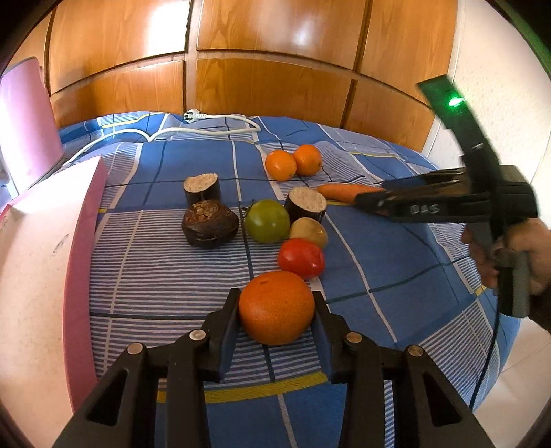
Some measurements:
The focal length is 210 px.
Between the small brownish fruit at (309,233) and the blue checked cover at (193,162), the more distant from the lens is the blue checked cover.
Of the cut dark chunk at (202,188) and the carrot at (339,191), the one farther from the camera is the carrot.
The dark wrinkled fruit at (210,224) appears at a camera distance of 0.139m.
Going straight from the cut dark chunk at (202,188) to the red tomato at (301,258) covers 0.100m.
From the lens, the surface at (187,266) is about 0.133m away.
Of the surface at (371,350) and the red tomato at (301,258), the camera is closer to the surface at (371,350).
